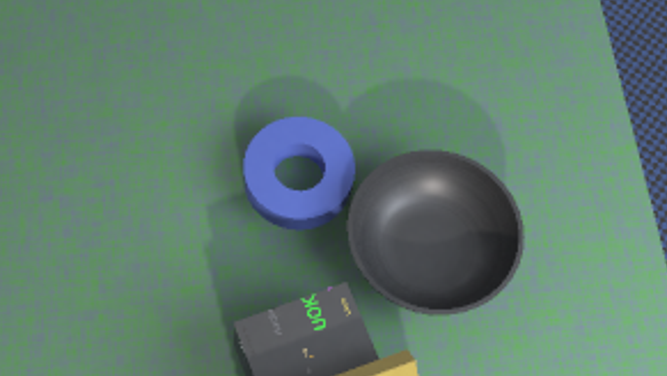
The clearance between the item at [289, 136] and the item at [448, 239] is 0.4 inches.
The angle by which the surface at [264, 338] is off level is 0°.
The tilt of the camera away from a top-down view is 24°.
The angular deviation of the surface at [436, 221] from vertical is 90°.
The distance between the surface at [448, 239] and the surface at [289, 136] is 4.6 inches.
